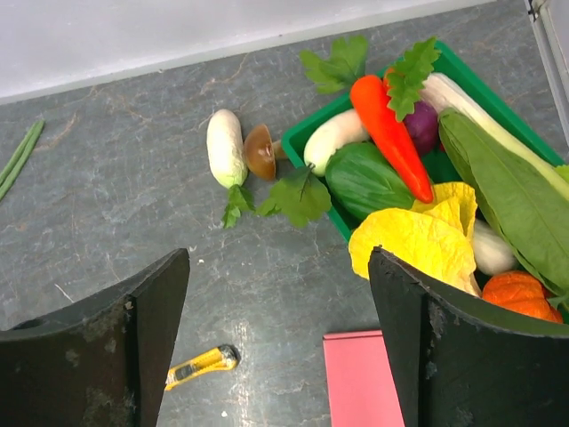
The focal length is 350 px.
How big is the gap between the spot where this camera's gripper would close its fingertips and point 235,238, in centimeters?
36.1

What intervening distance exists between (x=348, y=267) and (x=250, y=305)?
143mm

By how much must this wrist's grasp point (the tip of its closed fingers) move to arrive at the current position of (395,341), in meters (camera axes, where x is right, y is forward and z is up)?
(0.041, -0.031, -0.025)

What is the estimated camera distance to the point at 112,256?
543mm

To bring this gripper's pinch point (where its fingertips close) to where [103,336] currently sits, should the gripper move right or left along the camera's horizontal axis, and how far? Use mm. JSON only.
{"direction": "left", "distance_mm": 38}

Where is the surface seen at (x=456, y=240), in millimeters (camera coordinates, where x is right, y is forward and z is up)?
(163, 325, -25)

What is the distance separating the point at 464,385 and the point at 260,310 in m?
0.41

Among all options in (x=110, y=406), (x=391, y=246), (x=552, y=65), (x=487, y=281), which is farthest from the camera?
(x=552, y=65)

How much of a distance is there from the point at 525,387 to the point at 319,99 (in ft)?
1.70

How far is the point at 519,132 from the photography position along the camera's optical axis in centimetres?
39.4

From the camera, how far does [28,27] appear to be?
0.56 metres

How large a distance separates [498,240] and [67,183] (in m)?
0.66

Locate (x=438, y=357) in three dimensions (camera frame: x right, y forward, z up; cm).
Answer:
(3.9, 8.6, -3.6)

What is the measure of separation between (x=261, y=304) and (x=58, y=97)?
568mm

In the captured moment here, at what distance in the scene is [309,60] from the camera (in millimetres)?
460

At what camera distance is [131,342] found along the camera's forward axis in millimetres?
92

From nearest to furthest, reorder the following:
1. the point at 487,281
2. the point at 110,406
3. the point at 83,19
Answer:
1. the point at 110,406
2. the point at 487,281
3. the point at 83,19

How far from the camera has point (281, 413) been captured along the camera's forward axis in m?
0.43

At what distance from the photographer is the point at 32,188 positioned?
61.8 centimetres

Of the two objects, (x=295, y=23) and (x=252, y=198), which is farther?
(x=295, y=23)

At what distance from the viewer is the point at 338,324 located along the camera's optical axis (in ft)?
1.45

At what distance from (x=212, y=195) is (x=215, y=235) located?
0.207 feet

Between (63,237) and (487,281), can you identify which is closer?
(487,281)

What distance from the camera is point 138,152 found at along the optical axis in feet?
1.92

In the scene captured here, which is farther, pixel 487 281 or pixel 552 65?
pixel 552 65

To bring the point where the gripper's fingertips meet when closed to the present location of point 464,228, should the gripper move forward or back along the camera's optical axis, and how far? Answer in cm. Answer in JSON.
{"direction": "forward", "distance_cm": 18.8}

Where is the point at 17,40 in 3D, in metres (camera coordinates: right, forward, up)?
(-0.450, 0.583, 0.294)
